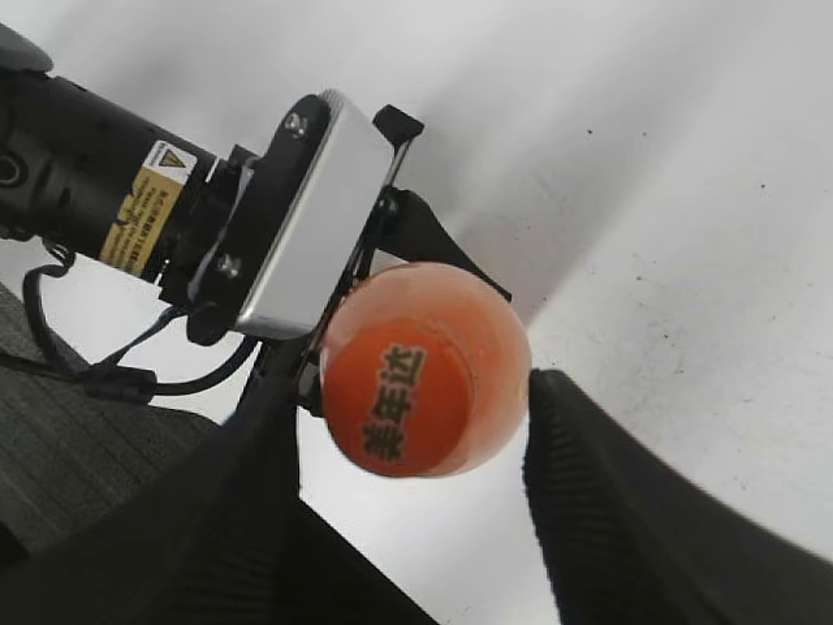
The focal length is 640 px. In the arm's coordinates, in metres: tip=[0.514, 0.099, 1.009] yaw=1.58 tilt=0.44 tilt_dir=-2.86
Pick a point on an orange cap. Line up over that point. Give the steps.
Orange cap: pixel (397, 384)
Where the gripper would land: (413, 422)
Gap right in the image ≈ -0.002 m
Gap up in the image ≈ 0.007 m
Image right, in the arm's axes = (cos(yaw), sin(yaw)) = (cos(1.58), sin(1.58)) = (-0.009, 1.000)
Image up, in the arm's axes = (-sin(yaw), cos(yaw)) = (-1.000, -0.009)
Move = gap right × image right + gap up × image up = -0.002 × (-0.009, 1.000) + 0.007 × (-1.000, -0.009) = (-0.007, -0.002) m
Goal = tip + move = (0.514, 0.099) + (-0.007, -0.002) = (0.507, 0.097) m
Distance to move = √((-0.007)² + (-0.002)²) = 0.007 m
Lined up before moving (within 0.02 m)? 0.007 < 0.02, so yes
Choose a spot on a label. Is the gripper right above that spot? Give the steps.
Label: pixel (169, 166)
Where the gripper would land: (413, 422)
Gap right in the image ≈ -0.097 m
Gap up in the image ≈ 0.069 m
Image right, in the arm's axes = (cos(yaw), sin(yaw)) = (cos(1.58), sin(1.58)) = (-0.009, 1.000)
Image up, in the arm's axes = (-sin(yaw), cos(yaw)) = (-1.000, -0.009)
Move = gap right × image right + gap up × image up = -0.097 × (-0.009, 1.000) + 0.069 × (-1.000, -0.009) = (-0.068, -0.098) m
Goal = tip + move = (0.514, 0.099) + (-0.068, -0.098) = (0.446, 0.001) m
Distance to move = √((-0.068)² + (-0.098)²) = 0.119 m
Lined up (within 0.02 m)? 0.119 ≥ 0.02, so no
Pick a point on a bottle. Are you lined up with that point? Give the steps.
Bottle: pixel (426, 358)
Where the gripper would land: (413, 422)
Gap right in the image ≈ 0.003 m
Gap up in the image ≈ 0.012 m
Image right, in the arm's axes = (cos(yaw), sin(yaw)) = (cos(1.58), sin(1.58)) = (-0.009, 1.000)
Image up, in the arm's axes = (-sin(yaw), cos(yaw)) = (-1.000, -0.009)
Move = gap right × image right + gap up × image up = 0.003 × (-0.009, 1.000) + 0.012 × (-1.000, -0.009) = (-0.012, 0.003) m
Goal = tip + move = (0.514, 0.099) + (-0.012, 0.003) = (0.502, 0.102) m
Distance to move = √((-0.012)² + 0.003²) = 0.012 m
Lined up (within 0.02 m)? 0.012 < 0.02, so yes
